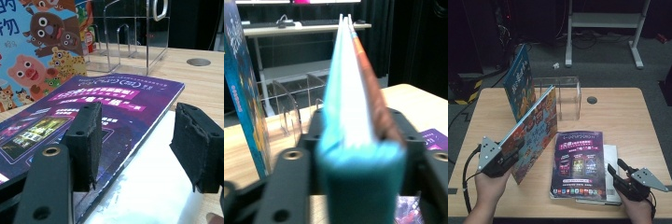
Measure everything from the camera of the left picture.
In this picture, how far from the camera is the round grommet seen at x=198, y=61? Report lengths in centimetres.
Somewhere near 43.1 centimetres.
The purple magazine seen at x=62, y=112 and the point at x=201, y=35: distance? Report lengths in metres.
Roughly 1.658 metres.
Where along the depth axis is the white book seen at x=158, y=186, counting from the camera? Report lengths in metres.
Looks like 0.138 metres.
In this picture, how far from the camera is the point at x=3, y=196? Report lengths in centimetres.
Looks like 6.6 centimetres.
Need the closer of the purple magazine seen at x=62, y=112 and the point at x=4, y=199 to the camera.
The point at x=4, y=199 is nearer the lens.
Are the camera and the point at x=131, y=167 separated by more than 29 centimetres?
no
